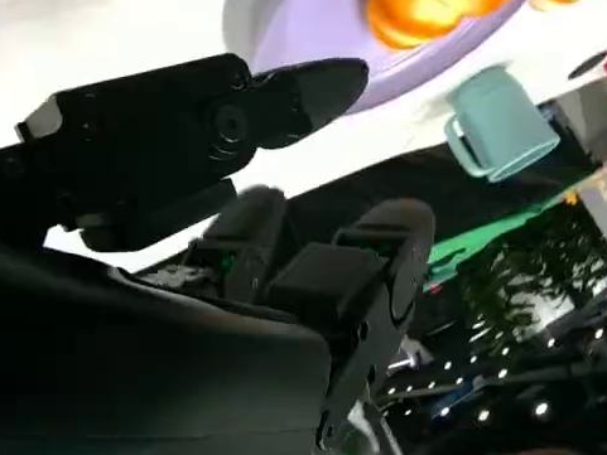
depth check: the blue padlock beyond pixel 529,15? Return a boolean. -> Not in view
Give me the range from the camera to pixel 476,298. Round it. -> 433 centimetres
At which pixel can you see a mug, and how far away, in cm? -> 502,122, 46 centimetres
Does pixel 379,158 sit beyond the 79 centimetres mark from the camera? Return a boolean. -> False
